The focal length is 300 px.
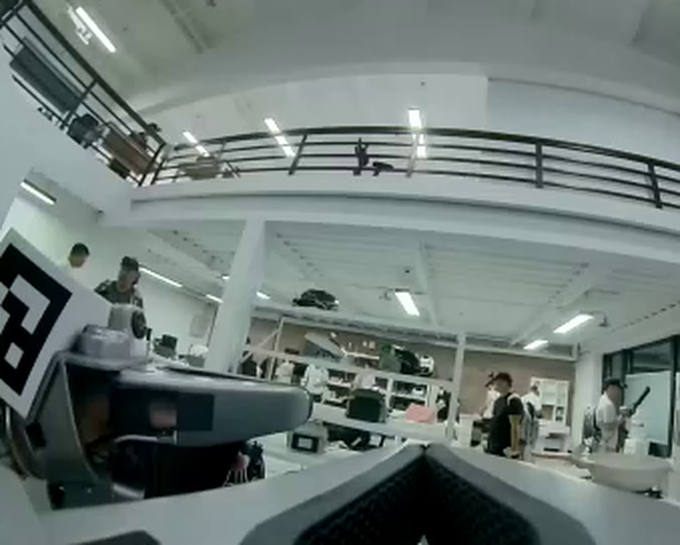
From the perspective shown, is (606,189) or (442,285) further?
(442,285)

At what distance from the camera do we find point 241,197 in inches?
124.06

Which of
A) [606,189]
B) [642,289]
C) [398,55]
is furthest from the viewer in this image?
[398,55]

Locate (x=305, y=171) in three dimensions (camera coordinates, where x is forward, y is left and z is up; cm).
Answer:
(331.5, 38.9, 108.3)

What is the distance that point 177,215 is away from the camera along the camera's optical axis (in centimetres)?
347.8

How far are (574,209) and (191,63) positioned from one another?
5.574m

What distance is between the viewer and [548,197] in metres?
1.946

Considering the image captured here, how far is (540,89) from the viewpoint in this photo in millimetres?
2839

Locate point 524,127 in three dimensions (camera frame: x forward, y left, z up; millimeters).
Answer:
(2685, -1852, 1620)

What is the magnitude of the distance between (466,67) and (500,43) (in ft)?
1.606

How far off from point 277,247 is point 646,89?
4.982m

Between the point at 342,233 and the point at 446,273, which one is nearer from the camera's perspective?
the point at 342,233

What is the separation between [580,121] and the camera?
2482 millimetres

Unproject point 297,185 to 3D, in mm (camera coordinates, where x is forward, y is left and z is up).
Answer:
(2814, 396, 786)

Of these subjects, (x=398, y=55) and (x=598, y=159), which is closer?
(x=598, y=159)

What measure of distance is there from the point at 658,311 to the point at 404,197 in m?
4.081

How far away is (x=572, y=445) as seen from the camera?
4.445 metres

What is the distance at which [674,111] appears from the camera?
2046 millimetres

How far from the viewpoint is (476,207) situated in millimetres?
2224

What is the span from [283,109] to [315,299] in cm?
468.5

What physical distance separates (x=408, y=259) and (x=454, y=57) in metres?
2.495

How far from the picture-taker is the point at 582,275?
8.161 feet

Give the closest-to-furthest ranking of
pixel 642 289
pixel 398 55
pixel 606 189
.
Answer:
pixel 606 189, pixel 642 289, pixel 398 55
